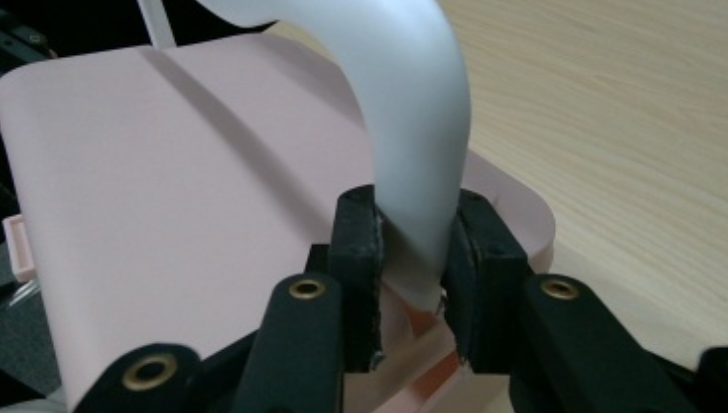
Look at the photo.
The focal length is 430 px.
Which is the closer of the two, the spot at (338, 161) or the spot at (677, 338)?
spot at (338, 161)
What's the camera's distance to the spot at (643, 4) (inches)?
16.5
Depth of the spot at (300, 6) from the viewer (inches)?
2.9
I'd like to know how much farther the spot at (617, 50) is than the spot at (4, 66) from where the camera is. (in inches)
6.1
